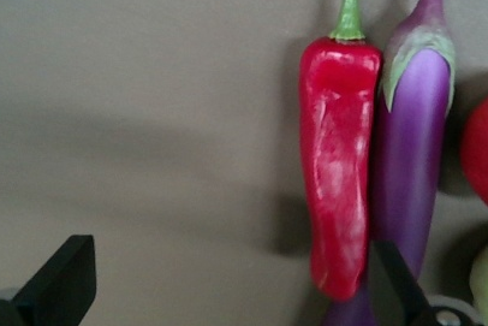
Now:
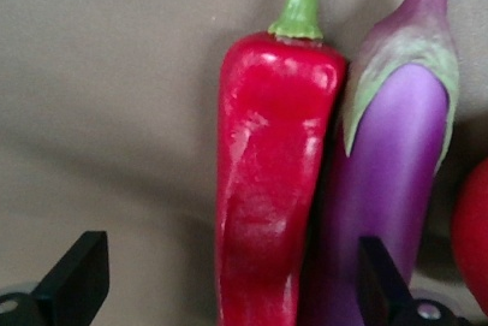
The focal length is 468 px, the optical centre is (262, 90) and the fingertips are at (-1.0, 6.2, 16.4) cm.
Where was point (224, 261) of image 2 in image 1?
[315, 189]
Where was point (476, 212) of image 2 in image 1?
[474, 139]
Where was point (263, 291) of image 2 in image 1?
[344, 205]
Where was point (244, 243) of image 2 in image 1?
[328, 175]
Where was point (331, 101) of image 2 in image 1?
[376, 77]
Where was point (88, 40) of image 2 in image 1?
[201, 54]
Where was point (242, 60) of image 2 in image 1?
[316, 57]
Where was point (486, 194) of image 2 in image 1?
[479, 126]
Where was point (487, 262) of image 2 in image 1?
[483, 167]
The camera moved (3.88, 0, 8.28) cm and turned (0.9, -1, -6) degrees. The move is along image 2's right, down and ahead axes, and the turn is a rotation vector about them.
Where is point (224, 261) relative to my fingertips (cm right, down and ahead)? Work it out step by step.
Same point in image 1: (315, 189)
Lens distortion: small
With the camera's turn undone = (315, 189) rotated by (-0.9, 1, 6) degrees = (312, 202)
Disparity in x = 312 − 224 = 88 px
Pixels from centre = 312 − 262 = 50 px
Depth = (focal length × move right − pixels from centre × move ahead) ÷ disparity = (468 × 3.88 − 50 × 8.28) ÷ 88 = (1815.84 − 414) ÷ 88 = 1401.84 ÷ 88 = 15.9 cm
Right of the camera = (x − centre x) × depth ÷ focal length = (224 − 262) × 15.9 ÷ 468 = -1.3 cm
Down from the camera = (y − centre y) × depth ÷ focal length = (261 − 90) × 15.9 ÷ 468 = 5.8 cm
Offset = (right, down, depth) − fingertips = (-1.3, 5.8, 15.9) − (-1.0, 6.2, 16.4) = (-0.3, -0.4, -0.5) cm
Would the fingertips close on that exact spot? yes
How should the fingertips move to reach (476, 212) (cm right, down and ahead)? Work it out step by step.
Same point in image 1: (474, 139)
Lens distortion: small
With the camera's turn undone = (474, 139) rotated by (-0.9, 1, 6) degrees = (478, 169)
Disparity in y = 169 − 212 = -43 px
Pixels from centre = 169 − 90 = 79 px
Depth = (focal length × move down − pixels from centre × move ahead) ÷ disparity = (468 × 0 − 79 × 8.28) ÷ (-43) = (0 − 654.12) ÷ (-43) = -654.12 ÷ (-43) = 15.2 cm
Right of the camera = (x − centre x) × depth ÷ focal length = (476 − 262) × 15.2 ÷ 468 = 7.0 cm
Down from the camera = (y − centre y) × depth ÷ focal length = (212 − 90) × 15.2 ÷ 468 = 4.0 cm
Offset = (right, down, depth) − fingertips = (7.0, 4.0, 15.2) − (-1.0, 6.2, 16.4) = (8.0, -2.2, -1.2) cm
Would the fingertips close on that exact spot? no
